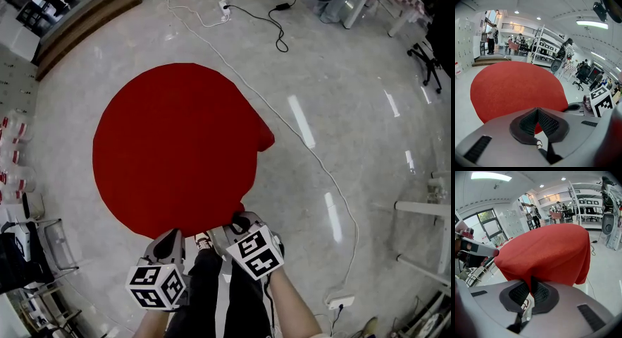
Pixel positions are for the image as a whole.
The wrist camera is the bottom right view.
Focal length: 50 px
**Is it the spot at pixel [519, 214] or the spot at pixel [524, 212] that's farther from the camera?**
spot at pixel [524, 212]

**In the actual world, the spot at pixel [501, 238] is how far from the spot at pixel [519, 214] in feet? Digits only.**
6

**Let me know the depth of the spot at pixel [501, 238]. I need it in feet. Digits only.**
7

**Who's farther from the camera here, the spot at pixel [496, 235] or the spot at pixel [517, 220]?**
spot at pixel [517, 220]

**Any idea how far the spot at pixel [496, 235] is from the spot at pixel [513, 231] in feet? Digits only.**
3

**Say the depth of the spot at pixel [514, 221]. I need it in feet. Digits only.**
7

